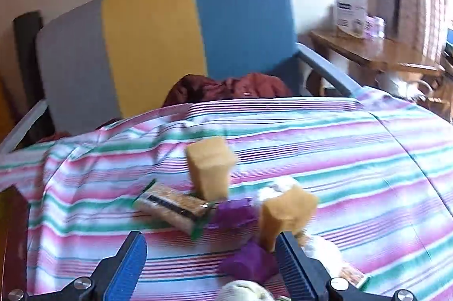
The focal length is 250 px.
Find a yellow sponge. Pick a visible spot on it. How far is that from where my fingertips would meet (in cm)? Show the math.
Where the fingertips would meet: pixel (212, 235), depth ~ 12.9 cm
Yellow sponge: pixel (289, 211), depth ~ 23.1 cm
Ahead = object depth - fingertip depth = 23.1 - 12.9 = 10.2 cm
Right of the fingertips ~ 7.7 cm
Down from the fingertips ~ 0.6 cm
Straight-line distance = sqrt(ahead**2 + right**2 + down**2) = sqrt(10.2**2 + 7.7**2 + 0.6**2) = 12.8 cm
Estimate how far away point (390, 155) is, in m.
0.355
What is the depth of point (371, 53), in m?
0.731
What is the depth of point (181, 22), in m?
0.801
